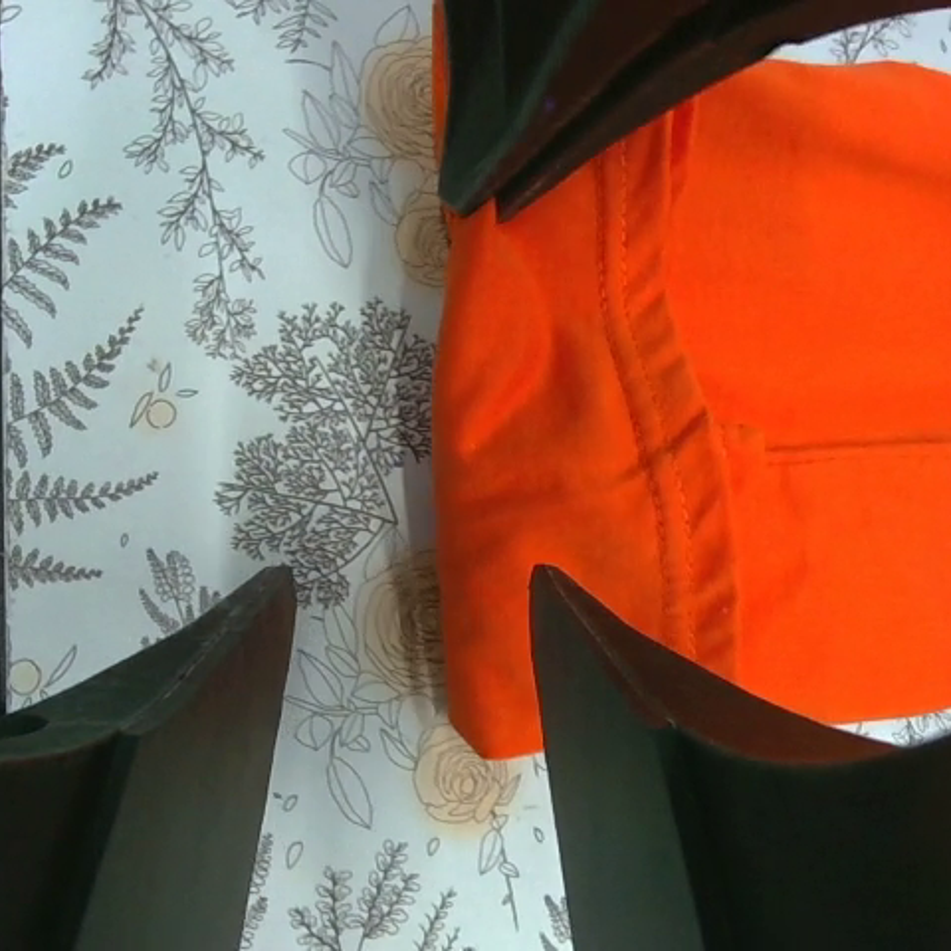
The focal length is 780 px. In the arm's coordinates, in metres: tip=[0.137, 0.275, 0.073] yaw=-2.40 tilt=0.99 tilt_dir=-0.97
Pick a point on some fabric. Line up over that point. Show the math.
Fabric: at (747, 407)
Spot straight below the gripper: (362, 578)
Error right in the picture: about 0.105 m
Error up in the picture: about 0.049 m
Picture right, in the arm's axes = (cos(yaw), sin(yaw)) = (cos(-2.40), sin(-2.40)) = (-0.737, -0.675)
Picture up, in the arm's axes = (-sin(yaw), cos(yaw)) = (0.675, -0.737)
Move = error right * picture right + error up * picture up = 0.105 * (-0.737, -0.675) + 0.049 * (0.675, -0.737) = (-0.044, -0.107) m
Goal = tip + move = (0.137, 0.275) + (-0.044, -0.107) = (0.093, 0.168) m
Distance to move = sqrt((-0.044)^2 + (-0.107)^2) = 0.116 m
Lined up to begin with (within 0.02 m)? 0.116 >= 0.02, so no
